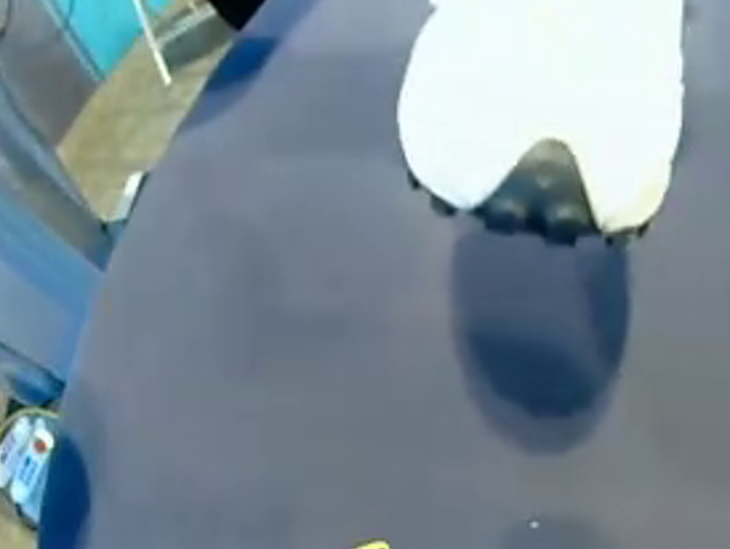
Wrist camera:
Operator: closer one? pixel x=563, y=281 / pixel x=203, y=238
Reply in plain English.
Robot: Pixel x=563, y=281 is nearer.
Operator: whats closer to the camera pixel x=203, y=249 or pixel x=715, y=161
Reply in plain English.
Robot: Should be pixel x=715, y=161.
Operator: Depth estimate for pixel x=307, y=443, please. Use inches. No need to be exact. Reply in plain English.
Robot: Close to 13 inches.
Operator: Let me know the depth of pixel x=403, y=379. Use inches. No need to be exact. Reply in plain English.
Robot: I'd estimate 13 inches.
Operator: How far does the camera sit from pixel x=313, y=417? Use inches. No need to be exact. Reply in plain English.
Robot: Estimated at 14 inches.
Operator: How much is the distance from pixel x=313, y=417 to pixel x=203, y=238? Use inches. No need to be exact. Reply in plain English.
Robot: About 7 inches apart.
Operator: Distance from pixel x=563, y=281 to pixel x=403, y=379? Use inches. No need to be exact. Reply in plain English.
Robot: It comes to 5 inches.
